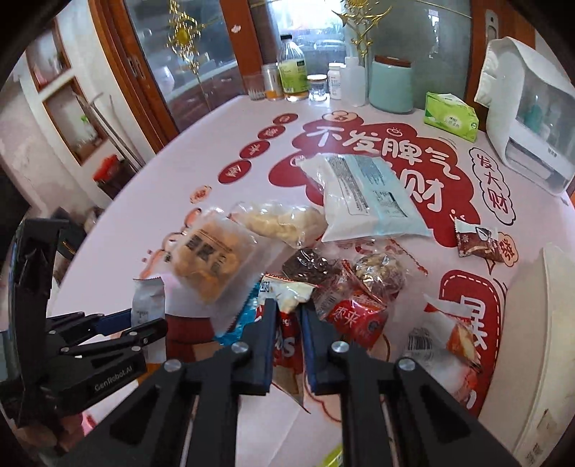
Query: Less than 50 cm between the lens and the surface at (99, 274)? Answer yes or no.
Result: yes
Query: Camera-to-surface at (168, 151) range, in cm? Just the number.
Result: 45.1
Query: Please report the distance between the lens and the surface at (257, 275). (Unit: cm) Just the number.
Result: 19.8
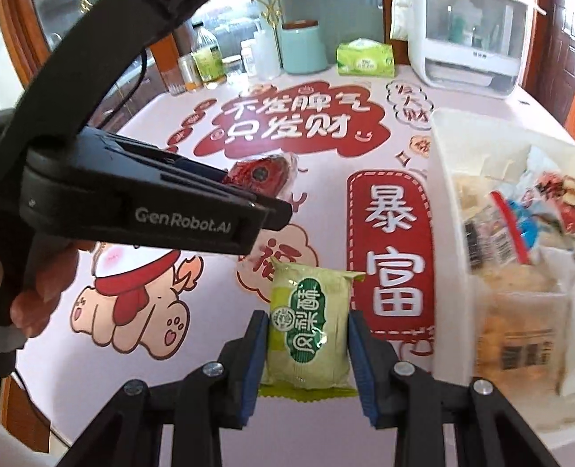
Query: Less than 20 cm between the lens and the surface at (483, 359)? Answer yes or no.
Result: yes
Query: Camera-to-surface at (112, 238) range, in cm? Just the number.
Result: 5.2
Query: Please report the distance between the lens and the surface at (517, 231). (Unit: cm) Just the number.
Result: 15.5
